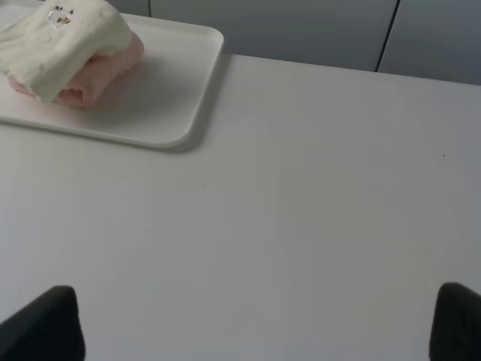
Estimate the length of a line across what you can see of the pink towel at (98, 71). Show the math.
Physical size ≈ 4.0 cm
Opposite edges: (89, 61), (110, 84)
Apparent size = sqrt((110 - 89)^2 + (84 - 61)^2) = 31 px
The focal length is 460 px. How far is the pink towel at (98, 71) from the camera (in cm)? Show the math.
Depth = focal length * physical size / apparent size = 460 * 4.0 / 31 = 59.4 cm
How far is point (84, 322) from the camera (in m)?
0.38
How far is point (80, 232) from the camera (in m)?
0.44
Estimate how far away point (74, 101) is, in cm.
55.3
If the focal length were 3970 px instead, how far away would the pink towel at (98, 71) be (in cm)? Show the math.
Depth = focal length * physical size / apparent size = 3970 * 4.0 / 31 = 512.3 cm
